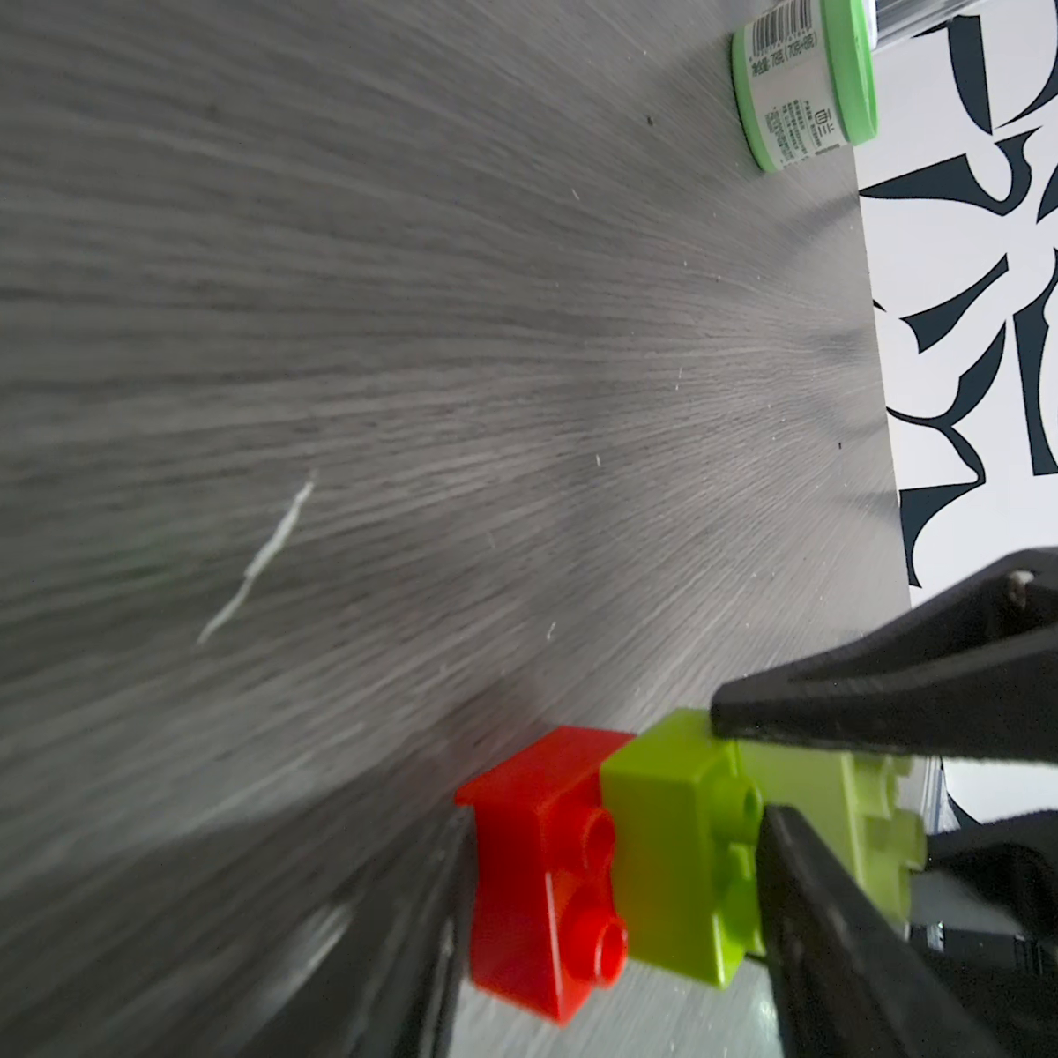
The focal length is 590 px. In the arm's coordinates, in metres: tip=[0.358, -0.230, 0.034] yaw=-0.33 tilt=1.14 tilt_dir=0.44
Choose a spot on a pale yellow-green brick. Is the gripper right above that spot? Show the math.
Pale yellow-green brick: pixel (853, 805)
Going straight down, the gripper lands at: (597, 847)
Offset right in the image ≈ 0.017 m
Offset up in the image ≈ 0.007 m
Image right, in the arm's axes = (cos(yaw), sin(yaw)) = (cos(-0.33), sin(-0.33)) = (0.946, -0.324)
Image up, in the arm's axes = (-sin(yaw), cos(yaw)) = (0.324, 0.946)
Move = offset right × image right + offset up × image up = 0.017 × (0.946, -0.324) + 0.007 × (0.324, 0.946) = (0.018, 0.001) m
New position = tip + move = (0.358, -0.230) + (0.018, 0.001) = (0.376, -0.229) m
Distance to move = √(0.018² + 0.001²) = 0.018 m
Lined up (within 0.02 m)? 0.018 < 0.02, so yes
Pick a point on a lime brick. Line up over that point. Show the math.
Lime brick: pixel (684, 871)
Going straight down, the gripper lands at: (597, 847)
Offset right in the image ≈ 0.002 m
Offset up in the image ≈ -0.002 m
Image right, in the arm's axes = (cos(yaw), sin(yaw)) = (cos(-0.33), sin(-0.33)) = (0.946, -0.324)
Image up, in the arm's axes = (-sin(yaw), cos(yaw)) = (0.324, 0.946)
Move = offset right × image right + offset up × image up = 0.002 × (0.946, -0.324) + (-0.002) × (0.324, 0.946) = (0.001, -0.003) m
New position = tip + move = (0.358, -0.230) + (0.001, -0.003) = (0.359, -0.233) m
Distance to move = √(0.001² + (-0.003)²) = 0.003 m
Lined up before moving (within 0.02 m)? 0.003 < 0.02, so yes
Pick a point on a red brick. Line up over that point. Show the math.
Red brick: pixel (546, 899)
Going straight down, the gripper lands at: (597, 847)
Offset right in the image ≈ -0.012 m
Offset up in the image ≈ -0.004 m
Image right, in the arm's axes = (cos(yaw), sin(yaw)) = (cos(-0.33), sin(-0.33)) = (0.946, -0.324)
Image up, in the arm's axes = (-sin(yaw), cos(yaw)) = (0.324, 0.946)
Move = offset right × image right + offset up × image up = -0.012 × (0.946, -0.324) + (-0.004) × (0.324, 0.946) = (-0.013, 0.000) m
New position = tip + move = (0.358, -0.230) + (-0.013, 0.000) = (0.345, -0.230) m
Distance to move = √((-0.013)² + 0.000²) = 0.013 m
Lined up before moving (within 0.02 m)? 0.013 < 0.02, so yes
